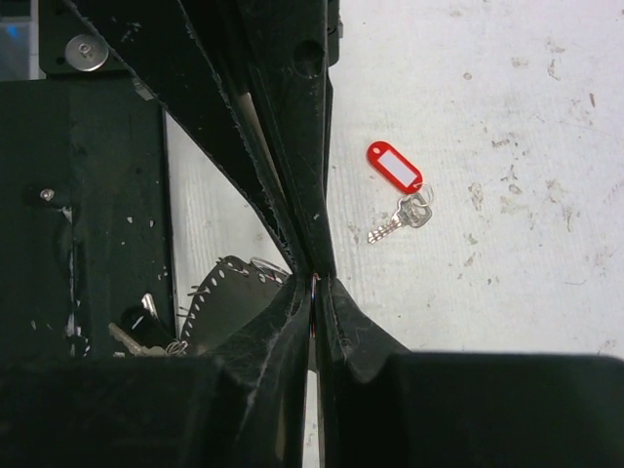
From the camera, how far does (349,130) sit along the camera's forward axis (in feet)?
1.057

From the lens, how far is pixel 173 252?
0.963 feet

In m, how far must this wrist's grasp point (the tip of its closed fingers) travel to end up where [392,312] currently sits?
0.163

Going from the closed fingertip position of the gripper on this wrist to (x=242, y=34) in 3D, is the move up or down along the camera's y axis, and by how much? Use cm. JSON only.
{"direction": "up", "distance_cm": 6.5}

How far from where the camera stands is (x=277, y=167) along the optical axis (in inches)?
4.77

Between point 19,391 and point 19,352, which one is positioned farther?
point 19,352

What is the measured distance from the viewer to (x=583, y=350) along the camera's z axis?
0.999 feet

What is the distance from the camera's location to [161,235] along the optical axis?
29.5 cm

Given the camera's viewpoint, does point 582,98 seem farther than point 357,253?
Yes

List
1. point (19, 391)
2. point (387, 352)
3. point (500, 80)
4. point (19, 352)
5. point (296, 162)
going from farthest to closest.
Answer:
point (500, 80) > point (19, 352) > point (296, 162) > point (387, 352) > point (19, 391)

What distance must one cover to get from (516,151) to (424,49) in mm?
111

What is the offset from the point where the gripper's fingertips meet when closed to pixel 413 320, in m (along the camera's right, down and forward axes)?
(0.072, 0.043, 0.149)

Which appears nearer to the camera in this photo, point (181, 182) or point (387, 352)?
point (387, 352)

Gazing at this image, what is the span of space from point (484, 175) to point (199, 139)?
26.8 centimetres

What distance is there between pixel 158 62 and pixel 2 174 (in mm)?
263

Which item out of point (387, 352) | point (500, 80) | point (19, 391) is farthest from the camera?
point (500, 80)

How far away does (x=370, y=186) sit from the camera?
31.4cm

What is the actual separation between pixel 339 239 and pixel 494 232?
11.9 centimetres

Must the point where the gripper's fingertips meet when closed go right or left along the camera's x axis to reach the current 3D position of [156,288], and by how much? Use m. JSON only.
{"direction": "left", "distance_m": 0.105}

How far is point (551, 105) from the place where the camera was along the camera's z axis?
342 millimetres

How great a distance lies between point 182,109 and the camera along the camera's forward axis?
10.7cm

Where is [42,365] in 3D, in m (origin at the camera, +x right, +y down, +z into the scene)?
(-0.022, 0.011, 0.034)

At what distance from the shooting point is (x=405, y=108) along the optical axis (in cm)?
33.0

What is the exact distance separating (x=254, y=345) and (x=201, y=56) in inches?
2.61

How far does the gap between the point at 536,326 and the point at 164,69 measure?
0.305m

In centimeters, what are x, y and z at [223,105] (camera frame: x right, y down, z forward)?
(-2.2, -3.3, 10.8)

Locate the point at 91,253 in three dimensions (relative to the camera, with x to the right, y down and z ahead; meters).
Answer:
(-0.149, 0.013, 0.288)
